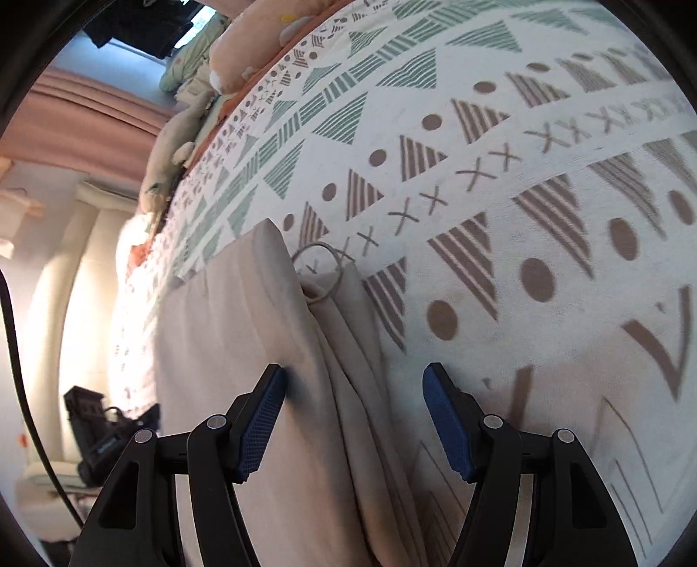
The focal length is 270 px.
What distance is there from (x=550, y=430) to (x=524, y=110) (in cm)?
16.2

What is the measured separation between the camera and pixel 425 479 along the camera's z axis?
0.332 ft

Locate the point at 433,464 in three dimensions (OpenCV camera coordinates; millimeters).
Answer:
(36, 74, 101)

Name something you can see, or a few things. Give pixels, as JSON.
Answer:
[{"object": "metal ring", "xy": [320, 271]}]

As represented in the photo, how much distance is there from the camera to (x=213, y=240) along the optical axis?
31.7cm

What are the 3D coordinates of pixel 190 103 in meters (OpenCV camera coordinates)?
(-0.875, -1.059, 0.947)

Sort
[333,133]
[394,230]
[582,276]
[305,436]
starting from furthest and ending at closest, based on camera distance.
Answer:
[333,133] > [394,230] > [305,436] > [582,276]

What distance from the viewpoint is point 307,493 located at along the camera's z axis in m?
0.102

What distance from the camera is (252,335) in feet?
0.463

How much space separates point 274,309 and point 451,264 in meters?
0.086

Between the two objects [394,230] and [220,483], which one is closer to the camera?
[220,483]

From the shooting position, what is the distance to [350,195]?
16.7 cm

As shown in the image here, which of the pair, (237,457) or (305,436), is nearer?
(237,457)

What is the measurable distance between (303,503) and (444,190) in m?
0.174

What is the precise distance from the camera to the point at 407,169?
145 mm

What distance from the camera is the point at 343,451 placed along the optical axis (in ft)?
0.335

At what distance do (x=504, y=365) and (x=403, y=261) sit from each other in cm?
6.9

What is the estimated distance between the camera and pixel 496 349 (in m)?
0.096
